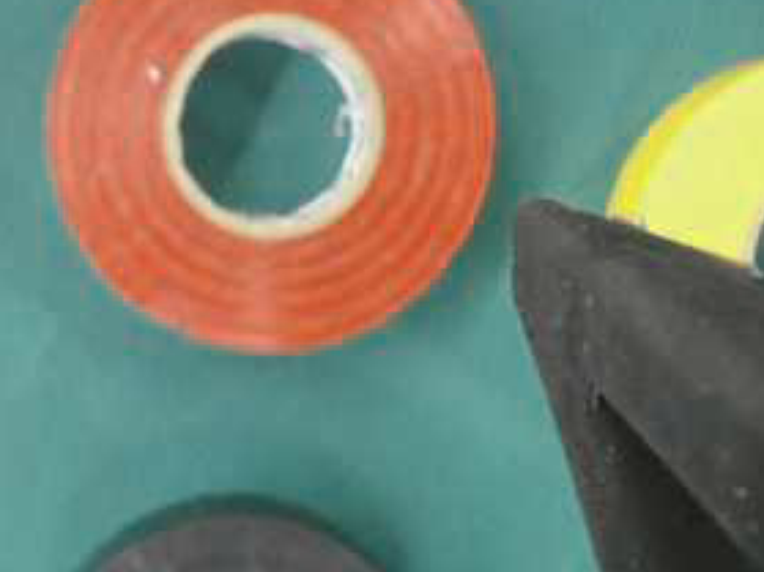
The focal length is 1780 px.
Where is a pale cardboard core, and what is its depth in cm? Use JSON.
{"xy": [288, 28], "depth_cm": 28.6}
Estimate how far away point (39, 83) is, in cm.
30.1
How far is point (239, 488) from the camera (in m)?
0.305
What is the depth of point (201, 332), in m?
0.288
